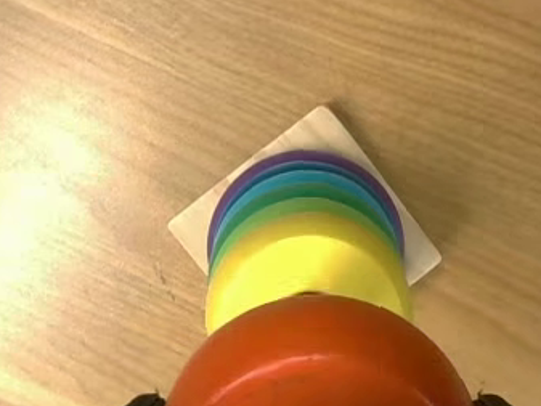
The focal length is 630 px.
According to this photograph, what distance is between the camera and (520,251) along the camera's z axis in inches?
10.88

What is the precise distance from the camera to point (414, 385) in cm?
8.3

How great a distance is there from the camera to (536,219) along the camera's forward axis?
0.27 meters

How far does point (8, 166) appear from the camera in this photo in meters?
0.28

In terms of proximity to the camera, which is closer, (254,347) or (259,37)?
(254,347)

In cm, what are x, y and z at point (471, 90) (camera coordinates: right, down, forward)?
(8.9, -5.0, 26.9)

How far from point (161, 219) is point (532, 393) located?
0.19 metres

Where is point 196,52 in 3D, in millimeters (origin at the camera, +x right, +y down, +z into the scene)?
(-31, -65, 273)

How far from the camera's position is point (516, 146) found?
0.888ft

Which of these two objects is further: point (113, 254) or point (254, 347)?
point (113, 254)

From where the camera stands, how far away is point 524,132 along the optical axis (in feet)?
0.89

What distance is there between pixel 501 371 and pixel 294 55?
17.4cm

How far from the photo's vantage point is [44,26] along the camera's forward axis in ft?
0.90

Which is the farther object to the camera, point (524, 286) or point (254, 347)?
point (524, 286)

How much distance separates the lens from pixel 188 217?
266 mm

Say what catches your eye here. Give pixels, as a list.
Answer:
- yellow ring (307, 268)

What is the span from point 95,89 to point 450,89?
6.10 inches

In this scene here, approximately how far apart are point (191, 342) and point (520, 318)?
0.15m
